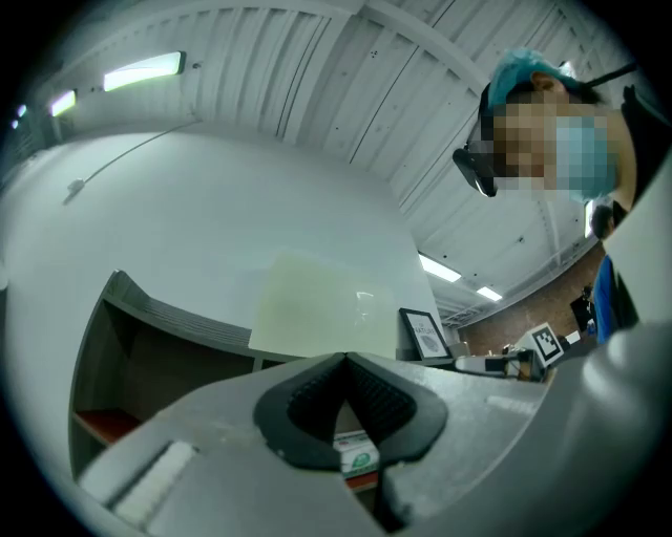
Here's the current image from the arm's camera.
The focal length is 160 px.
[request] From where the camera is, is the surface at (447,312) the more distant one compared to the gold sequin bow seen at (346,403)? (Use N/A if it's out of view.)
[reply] N/A
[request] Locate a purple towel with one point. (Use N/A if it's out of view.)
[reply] N/A
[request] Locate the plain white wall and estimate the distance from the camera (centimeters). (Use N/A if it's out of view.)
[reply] (243,219), 47.8 centimetres
